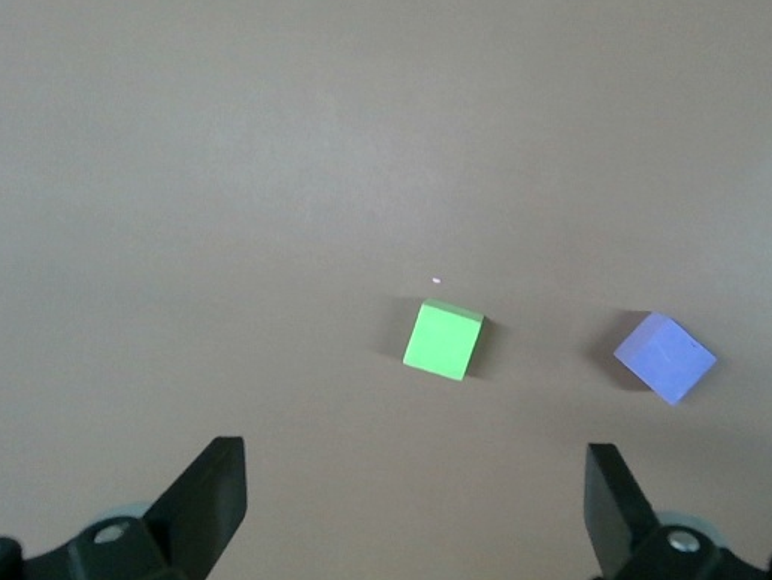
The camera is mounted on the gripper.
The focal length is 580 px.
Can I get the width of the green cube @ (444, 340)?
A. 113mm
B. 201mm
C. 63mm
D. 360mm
C

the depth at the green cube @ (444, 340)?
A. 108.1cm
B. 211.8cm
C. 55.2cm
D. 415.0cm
C

